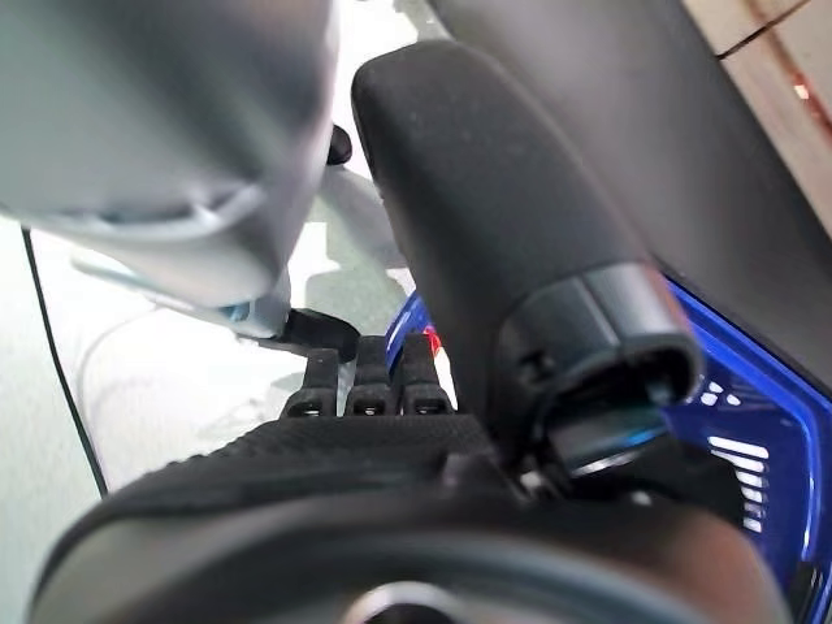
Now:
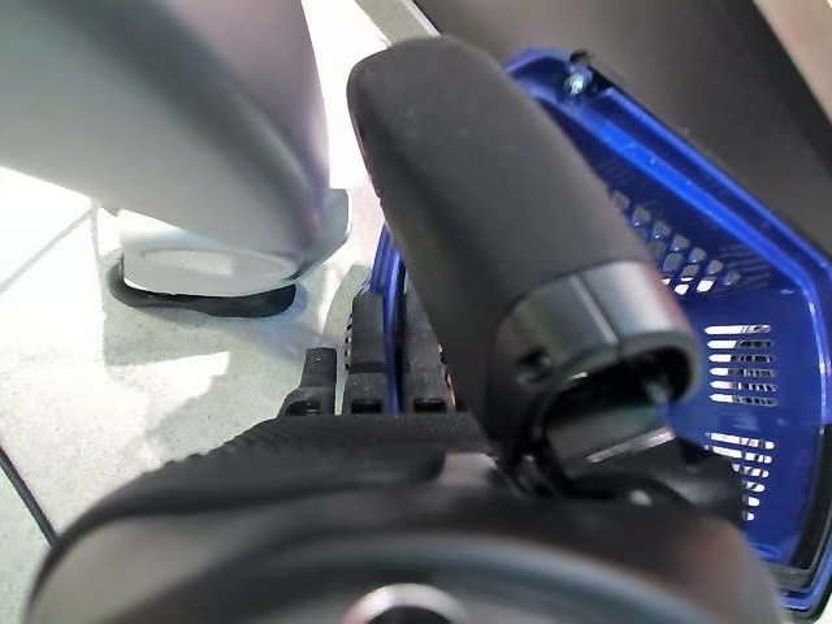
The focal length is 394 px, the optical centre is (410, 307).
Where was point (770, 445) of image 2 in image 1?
hidden
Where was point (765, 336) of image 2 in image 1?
[762, 459]
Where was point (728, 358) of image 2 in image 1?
hidden
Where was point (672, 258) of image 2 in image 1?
hidden
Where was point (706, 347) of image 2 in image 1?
hidden
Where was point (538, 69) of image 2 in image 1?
hidden
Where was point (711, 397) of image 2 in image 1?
hidden
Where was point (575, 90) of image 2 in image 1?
hidden
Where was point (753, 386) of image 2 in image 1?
hidden
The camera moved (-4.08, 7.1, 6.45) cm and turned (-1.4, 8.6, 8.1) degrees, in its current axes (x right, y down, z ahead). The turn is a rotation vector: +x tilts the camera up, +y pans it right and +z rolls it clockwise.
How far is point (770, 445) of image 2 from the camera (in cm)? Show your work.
In image 1: hidden, so can't triangulate
Depth ≈ 37.8 cm
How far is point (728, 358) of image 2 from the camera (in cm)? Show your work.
In image 1: hidden, so can't triangulate
Depth ≈ 43.1 cm
